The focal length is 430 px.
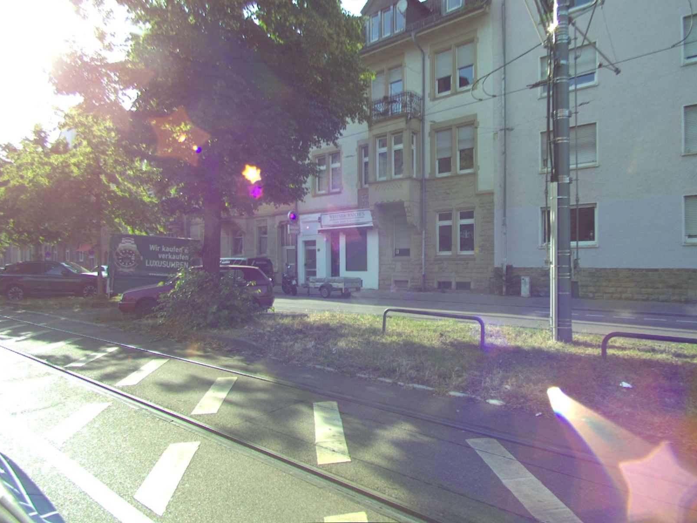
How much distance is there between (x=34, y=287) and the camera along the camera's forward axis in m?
18.2

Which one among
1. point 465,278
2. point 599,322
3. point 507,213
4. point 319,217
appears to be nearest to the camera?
point 599,322

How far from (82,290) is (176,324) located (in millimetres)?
12332

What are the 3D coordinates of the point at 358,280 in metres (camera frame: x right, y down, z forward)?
(0.46, 0.81, 19.08)

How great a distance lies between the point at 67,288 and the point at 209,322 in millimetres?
13642

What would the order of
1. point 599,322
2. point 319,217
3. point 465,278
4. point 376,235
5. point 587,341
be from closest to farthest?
point 587,341 → point 599,322 → point 465,278 → point 376,235 → point 319,217

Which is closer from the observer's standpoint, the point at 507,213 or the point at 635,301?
the point at 635,301

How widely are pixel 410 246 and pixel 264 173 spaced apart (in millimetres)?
11473

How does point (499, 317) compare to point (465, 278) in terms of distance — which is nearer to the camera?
point (499, 317)

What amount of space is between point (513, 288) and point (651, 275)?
4699mm

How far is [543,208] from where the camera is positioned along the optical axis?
16877mm

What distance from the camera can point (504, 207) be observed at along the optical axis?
17.6 metres

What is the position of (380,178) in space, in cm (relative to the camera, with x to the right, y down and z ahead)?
(156, -384, 2076)

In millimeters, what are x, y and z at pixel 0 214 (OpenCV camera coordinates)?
(-15117, -1987, 19248)

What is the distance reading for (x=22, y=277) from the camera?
60.2ft

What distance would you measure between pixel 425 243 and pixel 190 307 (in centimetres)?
1314

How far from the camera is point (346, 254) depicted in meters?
23.1

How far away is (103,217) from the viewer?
57.3 feet

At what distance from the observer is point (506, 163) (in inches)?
697

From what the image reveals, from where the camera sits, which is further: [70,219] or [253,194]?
[70,219]

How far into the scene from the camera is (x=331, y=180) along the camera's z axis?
24403 millimetres

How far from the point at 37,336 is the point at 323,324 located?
6305 mm

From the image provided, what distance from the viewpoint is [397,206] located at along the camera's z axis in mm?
21144
